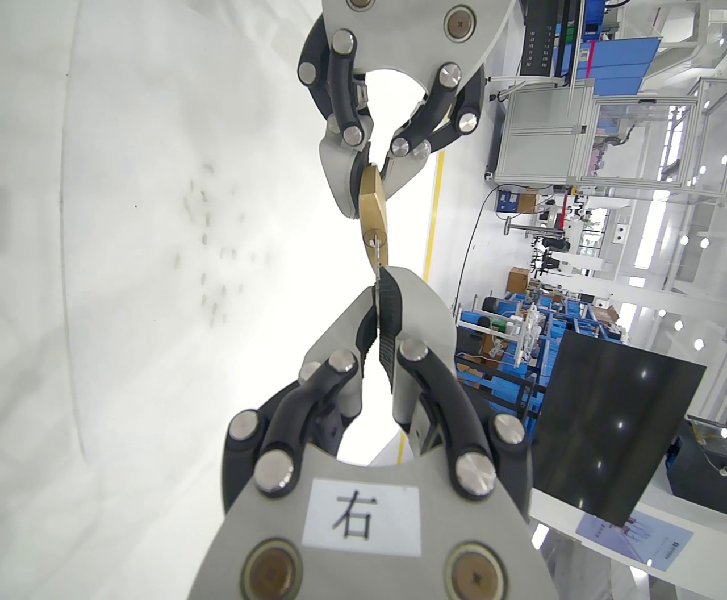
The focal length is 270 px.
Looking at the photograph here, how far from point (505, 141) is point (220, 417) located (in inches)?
144.09

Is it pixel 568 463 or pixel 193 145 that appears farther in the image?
pixel 568 463

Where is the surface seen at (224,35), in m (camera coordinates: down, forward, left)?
(-0.170, 0.167, 0.092)

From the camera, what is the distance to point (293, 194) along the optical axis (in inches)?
9.40

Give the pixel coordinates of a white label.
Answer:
[362,513]

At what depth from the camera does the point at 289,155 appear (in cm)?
22.6

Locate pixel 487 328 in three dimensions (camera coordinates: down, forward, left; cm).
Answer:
(43.9, 309.0, -144.8)

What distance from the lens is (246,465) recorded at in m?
0.066

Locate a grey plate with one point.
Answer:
[363,580]

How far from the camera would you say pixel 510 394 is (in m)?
2.507

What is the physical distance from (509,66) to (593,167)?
151.9 centimetres

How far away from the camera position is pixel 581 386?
6.174 feet

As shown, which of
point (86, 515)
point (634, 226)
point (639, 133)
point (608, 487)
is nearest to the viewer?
point (86, 515)

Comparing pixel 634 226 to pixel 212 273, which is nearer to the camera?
pixel 212 273

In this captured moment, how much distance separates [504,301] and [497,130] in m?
2.532

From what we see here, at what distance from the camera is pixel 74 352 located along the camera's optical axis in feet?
0.491

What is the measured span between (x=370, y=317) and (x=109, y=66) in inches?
7.65

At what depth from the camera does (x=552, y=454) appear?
2.000 m

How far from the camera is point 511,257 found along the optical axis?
5311 millimetres
